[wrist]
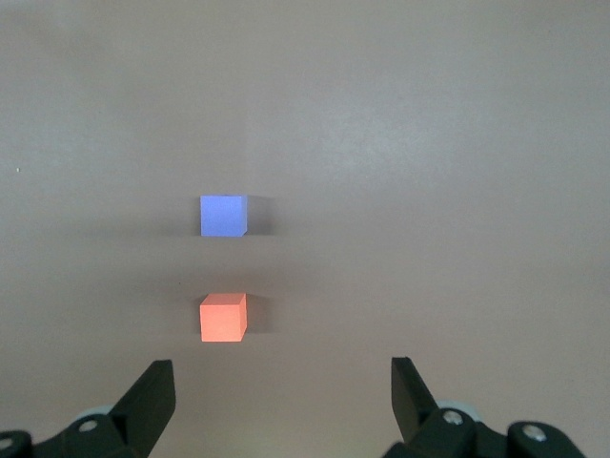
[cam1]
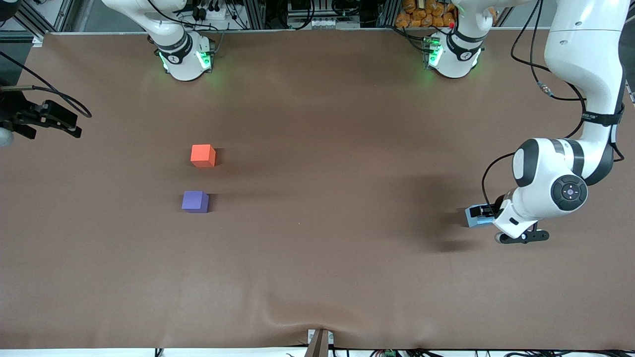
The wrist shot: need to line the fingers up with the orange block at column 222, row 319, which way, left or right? left
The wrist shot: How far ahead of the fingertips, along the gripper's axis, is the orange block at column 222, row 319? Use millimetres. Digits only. 399
